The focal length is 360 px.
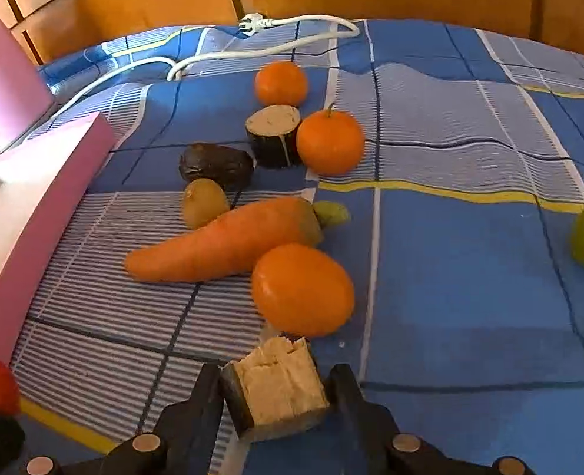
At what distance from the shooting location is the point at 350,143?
0.186 metres

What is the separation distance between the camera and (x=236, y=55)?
0.934ft

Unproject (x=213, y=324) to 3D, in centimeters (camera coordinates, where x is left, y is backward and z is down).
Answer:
(3.2, -14.5, 3.6)

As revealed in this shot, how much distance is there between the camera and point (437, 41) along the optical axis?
0.315 metres

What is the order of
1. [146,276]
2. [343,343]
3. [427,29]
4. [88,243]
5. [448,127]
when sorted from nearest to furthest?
1. [343,343]
2. [146,276]
3. [88,243]
4. [448,127]
5. [427,29]

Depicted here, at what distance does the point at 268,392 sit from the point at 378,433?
0.112 ft

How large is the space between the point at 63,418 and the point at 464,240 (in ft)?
0.648

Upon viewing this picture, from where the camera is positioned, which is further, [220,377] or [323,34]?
[323,34]

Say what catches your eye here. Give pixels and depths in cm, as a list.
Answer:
- carrot (223, 240): 15.0 cm
- dark avocado (216, 164): 18.6 cm
- kiwi (205, 203): 17.4 cm

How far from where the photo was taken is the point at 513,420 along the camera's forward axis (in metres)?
0.095

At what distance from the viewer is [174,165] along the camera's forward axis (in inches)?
9.22

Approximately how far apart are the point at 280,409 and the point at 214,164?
0.133 m

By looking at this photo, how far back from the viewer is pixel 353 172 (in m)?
0.202

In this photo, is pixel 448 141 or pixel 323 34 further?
pixel 323 34

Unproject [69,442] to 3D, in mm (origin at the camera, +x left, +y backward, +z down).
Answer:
(93, -112, 83)

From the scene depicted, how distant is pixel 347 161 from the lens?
0.624ft

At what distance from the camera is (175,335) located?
0.472 ft

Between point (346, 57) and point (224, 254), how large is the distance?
0.244m
